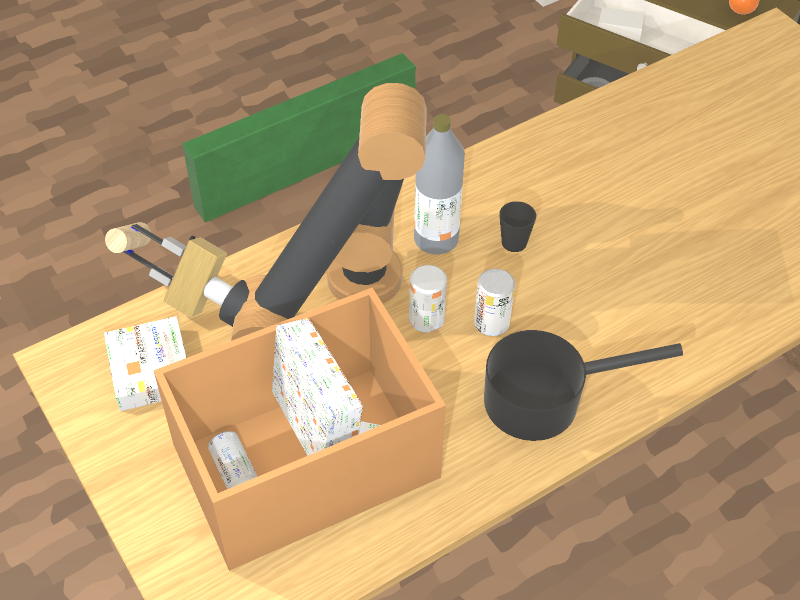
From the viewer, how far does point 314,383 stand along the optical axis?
178.7 cm

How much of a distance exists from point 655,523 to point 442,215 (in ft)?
3.639

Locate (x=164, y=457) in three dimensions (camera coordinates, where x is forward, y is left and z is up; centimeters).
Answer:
(198.3, 40.0, -26.7)

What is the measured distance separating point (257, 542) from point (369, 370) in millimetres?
402

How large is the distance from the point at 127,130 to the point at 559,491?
5.903ft

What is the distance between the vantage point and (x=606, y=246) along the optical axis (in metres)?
2.288

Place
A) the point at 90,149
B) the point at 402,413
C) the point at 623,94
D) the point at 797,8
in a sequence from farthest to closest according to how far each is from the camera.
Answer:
the point at 90,149 → the point at 797,8 → the point at 623,94 → the point at 402,413

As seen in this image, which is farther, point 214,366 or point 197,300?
point 197,300

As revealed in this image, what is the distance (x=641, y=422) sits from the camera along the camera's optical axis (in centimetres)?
203.4

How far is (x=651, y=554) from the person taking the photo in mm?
2797

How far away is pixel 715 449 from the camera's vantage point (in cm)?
298.1

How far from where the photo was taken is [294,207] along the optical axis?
11.466ft

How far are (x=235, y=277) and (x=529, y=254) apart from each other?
569 millimetres

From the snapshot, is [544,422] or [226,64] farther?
[226,64]

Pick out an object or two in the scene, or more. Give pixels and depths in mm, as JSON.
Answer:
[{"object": "box", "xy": [140, 359], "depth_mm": 2057}]

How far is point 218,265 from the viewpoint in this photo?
2108 mm

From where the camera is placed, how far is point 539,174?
2.410 m

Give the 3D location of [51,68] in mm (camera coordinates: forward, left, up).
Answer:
(3878, 1157, 768)
